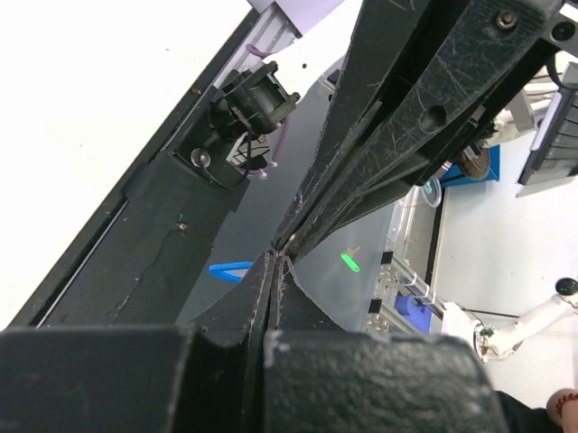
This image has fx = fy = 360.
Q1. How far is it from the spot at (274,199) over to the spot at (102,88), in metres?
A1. 0.299 m

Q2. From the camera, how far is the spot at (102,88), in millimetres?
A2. 447 mm

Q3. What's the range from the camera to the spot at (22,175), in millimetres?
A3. 377 mm

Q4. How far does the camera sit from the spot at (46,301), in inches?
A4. 14.9 in

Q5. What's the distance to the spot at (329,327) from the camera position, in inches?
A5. 2.9 in

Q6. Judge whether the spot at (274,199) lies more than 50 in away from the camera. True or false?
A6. false

